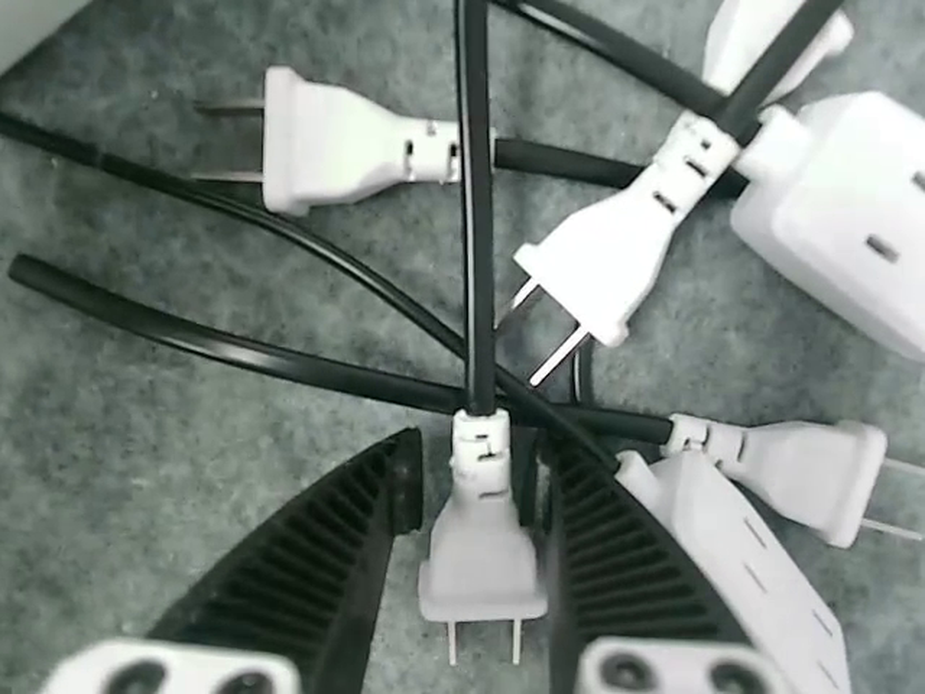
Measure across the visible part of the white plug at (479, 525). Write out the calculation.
Real size ≈ 3.4 cm
Opposite edges: (476, 417), (483, 621)
Size in pixels = √((483 - 476)² + (621 - 417)²) = 204 px
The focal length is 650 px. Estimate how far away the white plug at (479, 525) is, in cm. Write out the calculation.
Depth = focal length · real size / size in pixels = 650 · 3.4 / 204 = 10.8 cm
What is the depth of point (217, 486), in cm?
12.5
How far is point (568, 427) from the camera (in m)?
0.120
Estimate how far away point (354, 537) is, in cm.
9.8
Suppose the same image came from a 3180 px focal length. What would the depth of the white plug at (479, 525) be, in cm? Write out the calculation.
Depth = focal length · real size / size in pixels = 3180 · 3.4 / 204 = 53.0 cm
